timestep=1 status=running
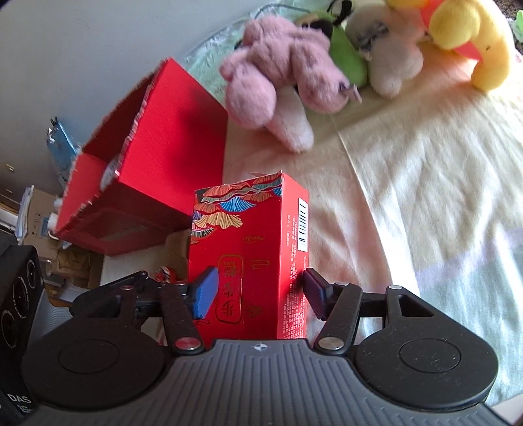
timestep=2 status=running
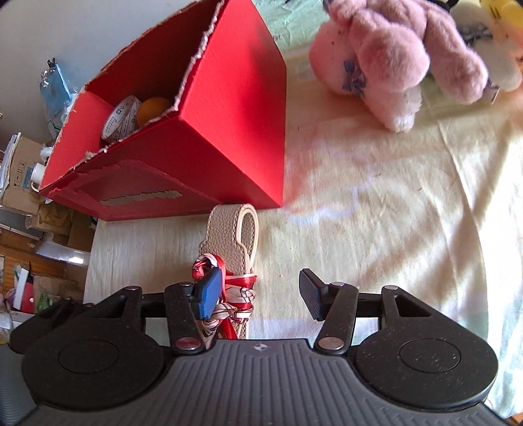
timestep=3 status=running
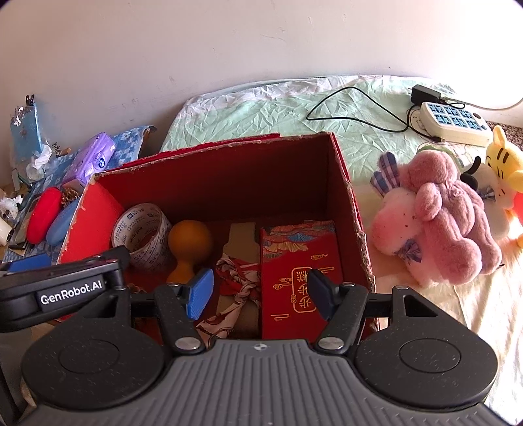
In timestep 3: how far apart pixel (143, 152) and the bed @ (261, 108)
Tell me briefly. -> ~389 mm
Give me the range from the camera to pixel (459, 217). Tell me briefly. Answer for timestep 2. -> Maybe 136 mm.
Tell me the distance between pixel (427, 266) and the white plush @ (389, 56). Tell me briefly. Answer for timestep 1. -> Roughly 179 mm in a straight line.
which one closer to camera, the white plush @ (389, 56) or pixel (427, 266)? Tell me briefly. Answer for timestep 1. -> Closer: pixel (427, 266)
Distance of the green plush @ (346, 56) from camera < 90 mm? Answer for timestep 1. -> No.
